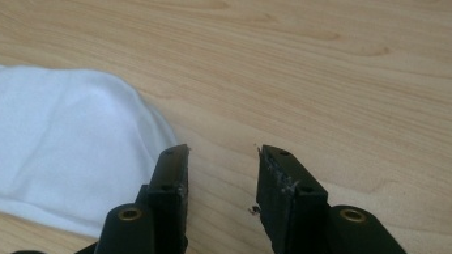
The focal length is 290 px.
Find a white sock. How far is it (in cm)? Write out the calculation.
Position in the image: (42, 139)
Endpoints: (5, 213), (50, 69)
Span in the image = √((50 − 5)² + (213 − 69)²) = 151 px
Real span ≈ 9.1 cm
Distance = focal length × real span ÷ span in the image = 290 × 9.1 ÷ 151 = 17.5 cm
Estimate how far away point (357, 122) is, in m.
0.170
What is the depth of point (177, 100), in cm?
18.1
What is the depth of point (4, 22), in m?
0.215
